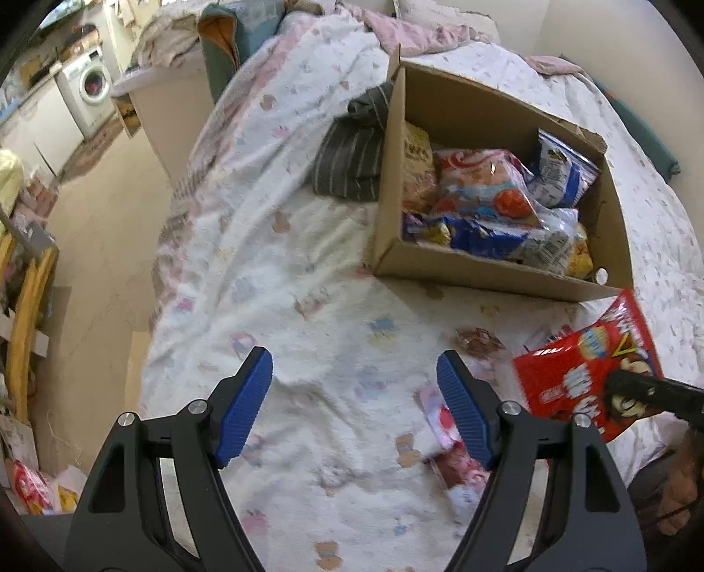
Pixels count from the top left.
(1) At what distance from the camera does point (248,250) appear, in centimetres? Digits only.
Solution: 24.3
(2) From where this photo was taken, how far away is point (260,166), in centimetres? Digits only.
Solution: 28.3
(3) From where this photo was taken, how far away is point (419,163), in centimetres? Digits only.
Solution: 24.8
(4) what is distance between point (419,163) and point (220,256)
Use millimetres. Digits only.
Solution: 217
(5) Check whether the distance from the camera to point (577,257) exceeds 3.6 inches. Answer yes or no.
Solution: Yes.
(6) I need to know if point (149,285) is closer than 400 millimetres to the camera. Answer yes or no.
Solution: No.
